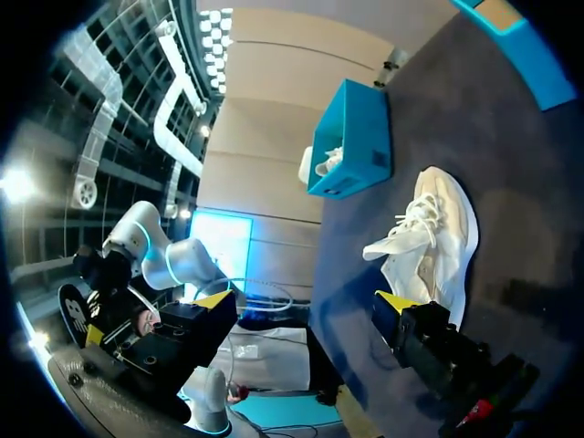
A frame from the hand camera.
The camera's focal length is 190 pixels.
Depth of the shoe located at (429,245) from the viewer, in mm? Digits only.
199
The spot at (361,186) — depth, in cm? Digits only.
56.5
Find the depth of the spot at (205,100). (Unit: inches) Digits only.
186.1
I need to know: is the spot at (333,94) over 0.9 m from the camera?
Yes
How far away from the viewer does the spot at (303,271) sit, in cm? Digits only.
212.1
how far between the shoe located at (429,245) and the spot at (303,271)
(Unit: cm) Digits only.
199.4
